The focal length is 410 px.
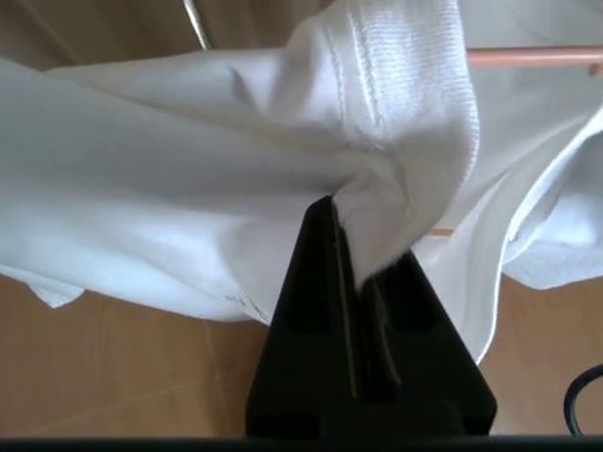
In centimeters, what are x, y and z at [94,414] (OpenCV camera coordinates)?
(-62.4, 57.2, 124.7)

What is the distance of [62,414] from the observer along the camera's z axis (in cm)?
124.4

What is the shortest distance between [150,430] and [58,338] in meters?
0.408

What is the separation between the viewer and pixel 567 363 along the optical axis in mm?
1290

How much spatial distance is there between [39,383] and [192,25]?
113.7 cm

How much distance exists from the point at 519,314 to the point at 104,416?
4.411 ft

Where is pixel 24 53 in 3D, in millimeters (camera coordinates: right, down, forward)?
(-551, -345, 827)

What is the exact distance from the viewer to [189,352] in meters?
1.295

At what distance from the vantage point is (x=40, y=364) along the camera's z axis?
127.7 centimetres

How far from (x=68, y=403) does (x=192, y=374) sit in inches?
14.82

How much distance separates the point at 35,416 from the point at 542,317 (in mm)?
1614

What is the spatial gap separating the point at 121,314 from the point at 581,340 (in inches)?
58.81

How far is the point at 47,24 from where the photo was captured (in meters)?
0.805

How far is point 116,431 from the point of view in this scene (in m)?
1.225

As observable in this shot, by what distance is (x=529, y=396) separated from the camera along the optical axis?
1272 millimetres

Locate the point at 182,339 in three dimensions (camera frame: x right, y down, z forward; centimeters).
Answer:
(-37.5, 36.0, 130.3)

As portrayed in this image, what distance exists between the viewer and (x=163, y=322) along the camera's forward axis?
1.313 m

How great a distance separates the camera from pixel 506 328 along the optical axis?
4.288 feet
